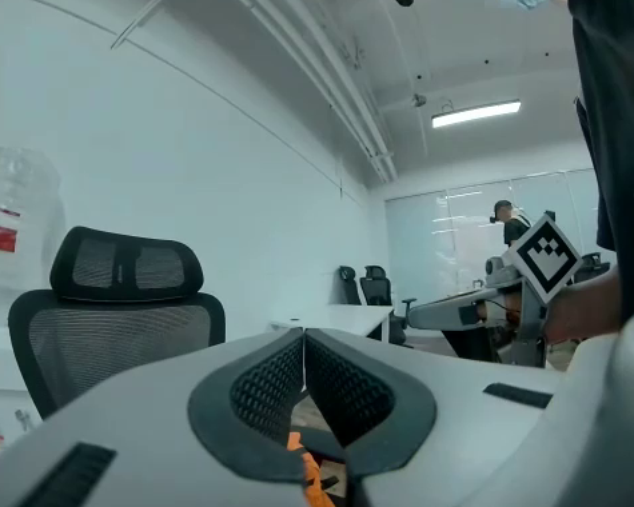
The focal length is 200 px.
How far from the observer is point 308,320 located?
4.536 ft

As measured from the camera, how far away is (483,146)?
2816mm

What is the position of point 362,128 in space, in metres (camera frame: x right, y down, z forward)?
(0.595, -1.566, 2.242)

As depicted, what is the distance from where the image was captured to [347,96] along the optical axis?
1802mm

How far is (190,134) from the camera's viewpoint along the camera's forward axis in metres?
0.844

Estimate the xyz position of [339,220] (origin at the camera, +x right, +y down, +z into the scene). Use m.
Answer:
(0.282, -0.401, 2.447)

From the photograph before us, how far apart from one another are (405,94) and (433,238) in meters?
2.457

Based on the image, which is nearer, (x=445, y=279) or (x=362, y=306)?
(x=362, y=306)

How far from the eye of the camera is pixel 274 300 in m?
1.385

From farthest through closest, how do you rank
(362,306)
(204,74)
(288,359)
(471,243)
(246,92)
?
(471,243)
(362,306)
(246,92)
(204,74)
(288,359)

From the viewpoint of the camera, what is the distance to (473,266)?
2.942m

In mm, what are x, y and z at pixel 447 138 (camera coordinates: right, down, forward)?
(2539, -2133, 3120)

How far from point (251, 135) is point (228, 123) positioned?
205mm

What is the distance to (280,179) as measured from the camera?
151.8 centimetres

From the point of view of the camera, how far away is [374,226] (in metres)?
3.717

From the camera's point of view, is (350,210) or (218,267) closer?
(218,267)

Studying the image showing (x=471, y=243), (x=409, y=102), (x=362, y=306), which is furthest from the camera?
(x=471, y=243)

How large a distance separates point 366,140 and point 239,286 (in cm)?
245.7

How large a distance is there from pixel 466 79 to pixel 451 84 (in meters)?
0.271

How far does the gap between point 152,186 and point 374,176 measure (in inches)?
149.23

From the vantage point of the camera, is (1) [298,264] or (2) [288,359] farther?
(1) [298,264]

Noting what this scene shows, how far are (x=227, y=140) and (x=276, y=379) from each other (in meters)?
1.353

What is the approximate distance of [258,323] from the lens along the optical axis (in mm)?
1240
